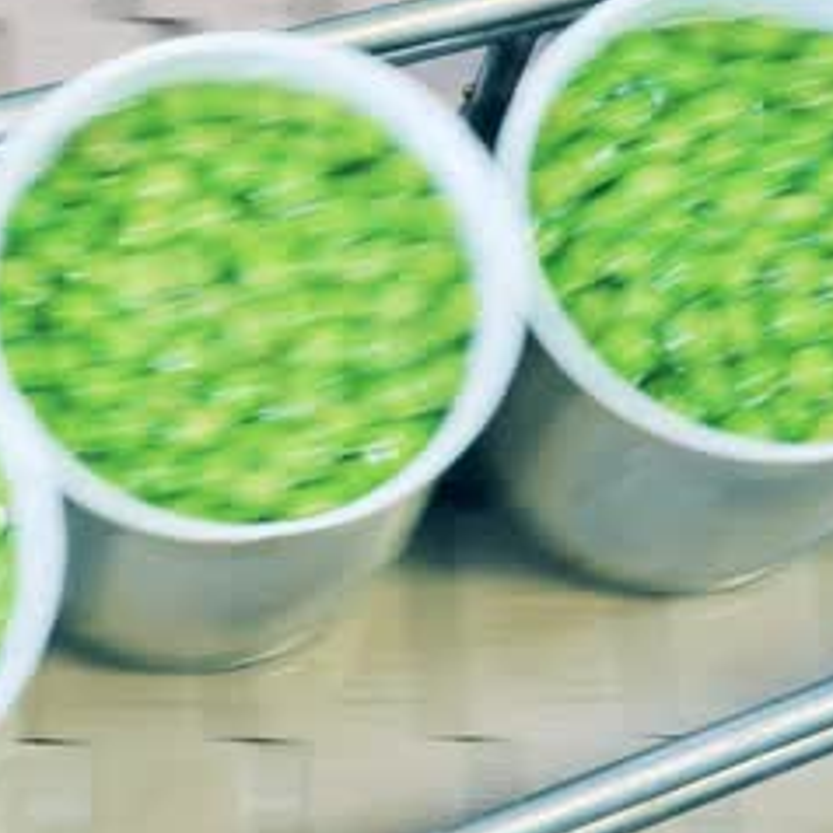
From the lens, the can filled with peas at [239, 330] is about 38.7 centimeters away.
